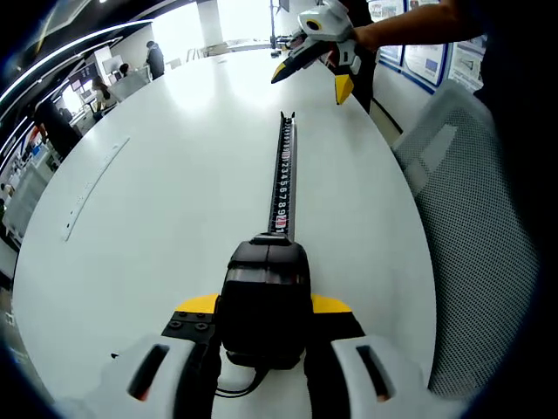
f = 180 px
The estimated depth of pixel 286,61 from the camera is 26.8 centimetres.
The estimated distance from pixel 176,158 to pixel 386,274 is 32.6 centimetres.
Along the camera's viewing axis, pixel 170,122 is 34.8 centimetres out.
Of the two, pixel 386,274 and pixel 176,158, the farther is pixel 176,158.
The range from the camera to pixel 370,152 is 25.2 centimetres.
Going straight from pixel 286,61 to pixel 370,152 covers 23.4 centimetres.
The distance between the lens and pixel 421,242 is 16.4 centimetres.
